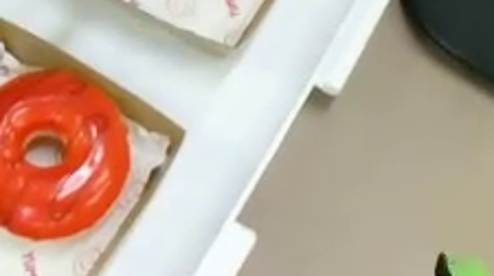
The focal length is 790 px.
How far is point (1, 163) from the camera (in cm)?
40.4
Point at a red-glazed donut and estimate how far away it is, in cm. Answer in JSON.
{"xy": [38, 202], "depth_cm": 39.8}
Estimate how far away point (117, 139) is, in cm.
41.8
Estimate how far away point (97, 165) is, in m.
0.41
